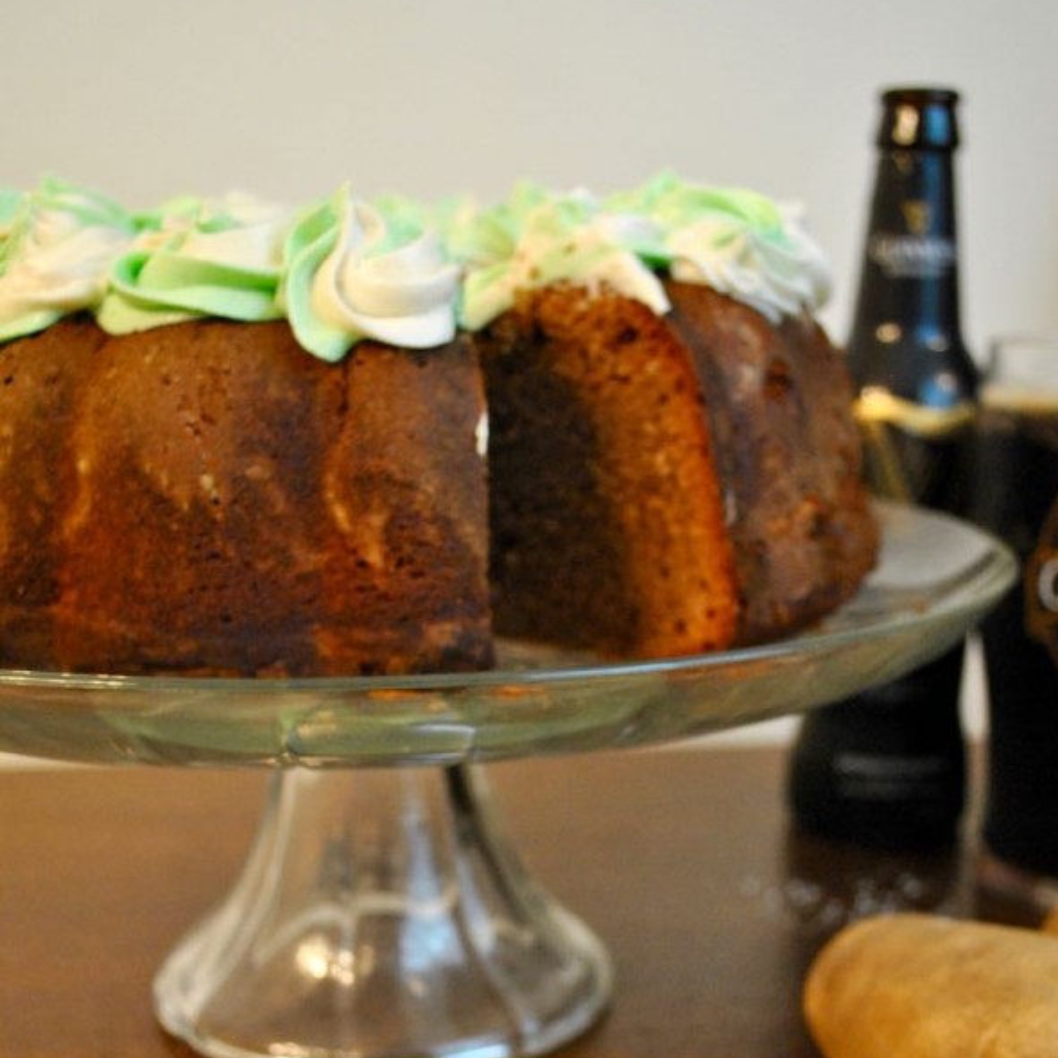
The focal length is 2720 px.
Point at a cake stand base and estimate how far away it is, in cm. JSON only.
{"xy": [381, 935], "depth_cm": 68.2}
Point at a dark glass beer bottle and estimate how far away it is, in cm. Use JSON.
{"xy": [908, 461], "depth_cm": 82.6}
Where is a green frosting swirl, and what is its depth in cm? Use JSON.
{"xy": [198, 266], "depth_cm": 61.1}
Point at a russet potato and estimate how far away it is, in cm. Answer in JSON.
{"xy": [990, 1042], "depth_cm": 58.1}
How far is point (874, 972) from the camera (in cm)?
61.7
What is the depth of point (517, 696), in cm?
56.0
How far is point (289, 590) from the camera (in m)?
0.61
